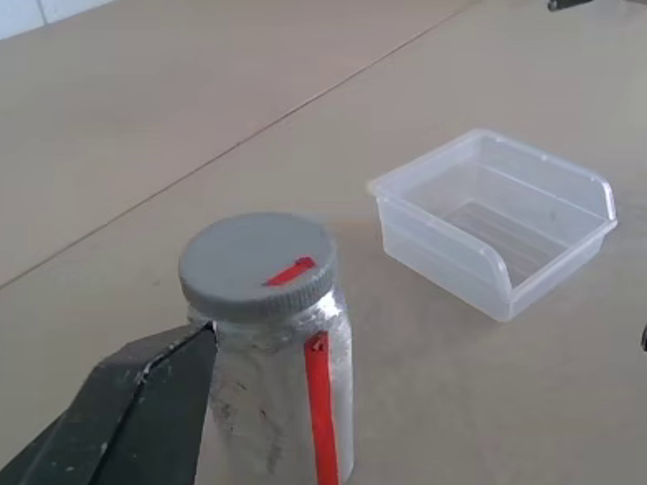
[request] Is the breadth of the lid at <259, 266> smaller than 2.9 centimeters? Reply YES or NO.
[reply] NO
